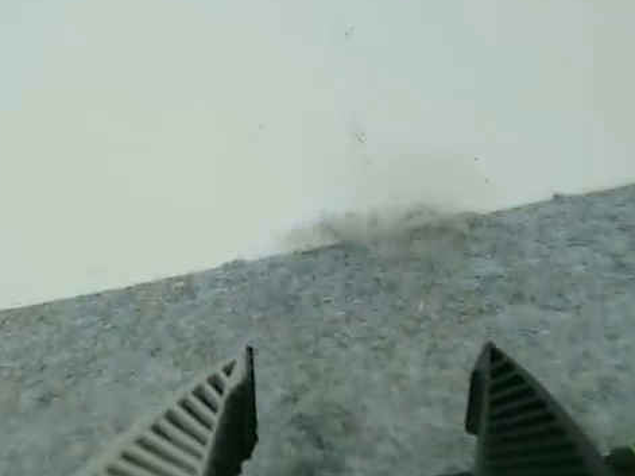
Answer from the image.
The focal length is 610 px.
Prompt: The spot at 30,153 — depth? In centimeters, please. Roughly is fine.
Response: 20 centimeters

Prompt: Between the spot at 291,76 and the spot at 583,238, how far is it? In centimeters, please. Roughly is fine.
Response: 10 centimeters

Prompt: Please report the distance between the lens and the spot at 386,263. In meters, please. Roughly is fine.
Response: 0.19 meters

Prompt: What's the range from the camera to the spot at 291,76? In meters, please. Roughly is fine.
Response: 0.19 meters

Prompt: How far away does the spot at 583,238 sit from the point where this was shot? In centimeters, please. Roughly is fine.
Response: 19 centimeters

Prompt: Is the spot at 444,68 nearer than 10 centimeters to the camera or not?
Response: No

